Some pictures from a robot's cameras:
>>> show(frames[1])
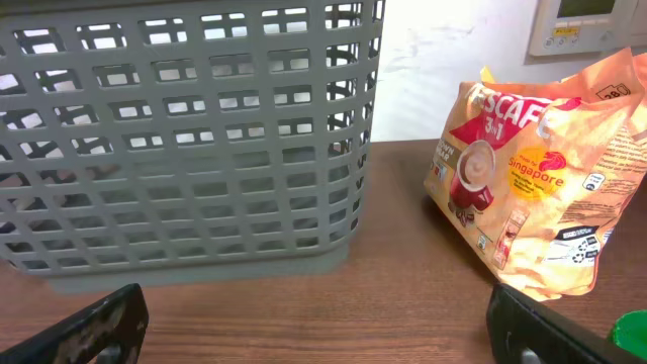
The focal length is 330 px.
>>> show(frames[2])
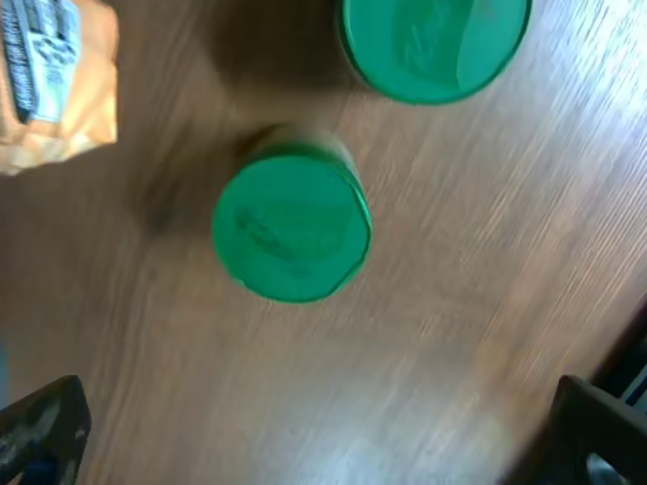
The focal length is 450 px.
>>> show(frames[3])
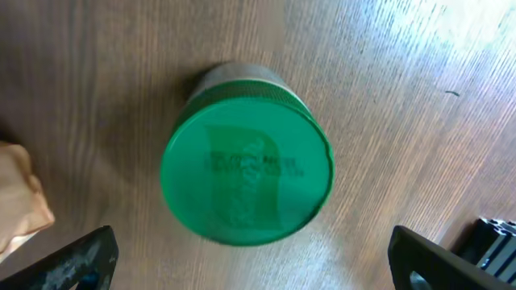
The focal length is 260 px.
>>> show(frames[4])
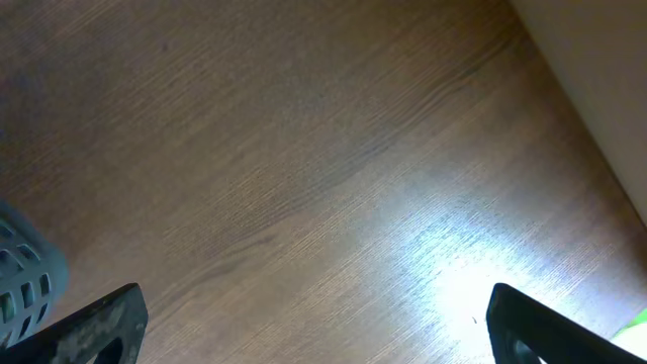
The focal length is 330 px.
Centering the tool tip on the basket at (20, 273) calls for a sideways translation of 226 mm to the left.
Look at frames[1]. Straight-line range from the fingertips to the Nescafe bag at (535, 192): 235 mm.
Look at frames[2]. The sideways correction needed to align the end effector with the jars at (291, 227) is 14 mm to the left.
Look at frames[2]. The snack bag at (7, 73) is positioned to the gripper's left.
